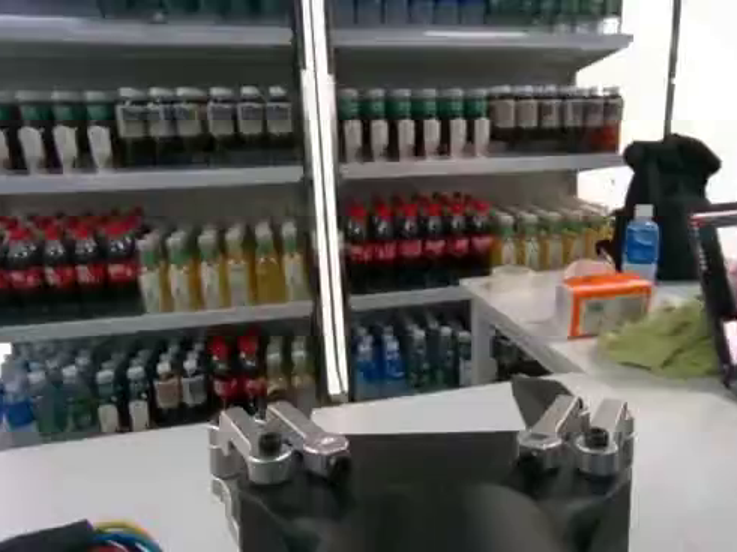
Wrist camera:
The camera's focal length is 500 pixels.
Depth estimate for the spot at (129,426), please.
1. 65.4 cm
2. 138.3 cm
2
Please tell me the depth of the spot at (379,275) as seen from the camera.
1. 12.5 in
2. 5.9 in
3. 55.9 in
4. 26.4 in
3
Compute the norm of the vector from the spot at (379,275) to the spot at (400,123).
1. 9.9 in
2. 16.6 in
2
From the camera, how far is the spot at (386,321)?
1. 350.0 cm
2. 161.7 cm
2
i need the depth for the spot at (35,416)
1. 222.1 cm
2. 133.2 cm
2
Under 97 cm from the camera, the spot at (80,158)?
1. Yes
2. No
2
